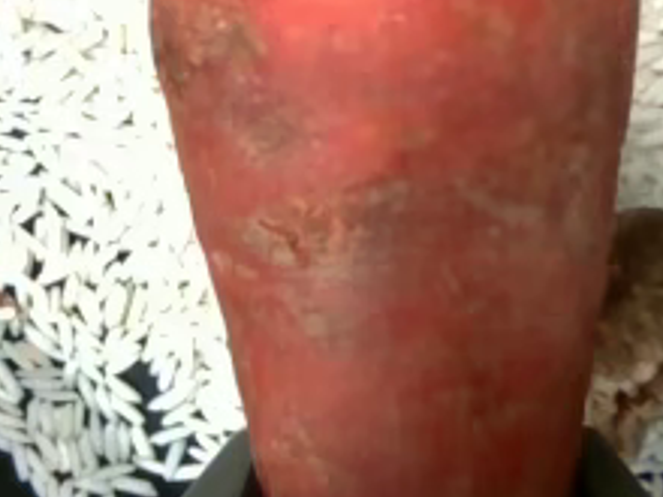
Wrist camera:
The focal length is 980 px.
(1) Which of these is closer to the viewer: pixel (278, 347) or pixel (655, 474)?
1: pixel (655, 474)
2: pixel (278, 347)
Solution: 2: pixel (278, 347)
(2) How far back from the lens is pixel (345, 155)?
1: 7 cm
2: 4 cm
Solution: 1: 7 cm
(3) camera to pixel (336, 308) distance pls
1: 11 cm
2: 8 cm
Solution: 2: 8 cm
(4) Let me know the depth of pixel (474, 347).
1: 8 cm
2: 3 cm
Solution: 1: 8 cm
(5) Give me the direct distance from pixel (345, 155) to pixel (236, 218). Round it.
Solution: 1 cm
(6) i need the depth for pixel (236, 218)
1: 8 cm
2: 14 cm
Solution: 1: 8 cm
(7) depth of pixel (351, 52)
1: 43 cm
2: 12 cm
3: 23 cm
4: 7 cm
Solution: 4: 7 cm
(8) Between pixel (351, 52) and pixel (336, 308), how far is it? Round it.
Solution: 2 cm
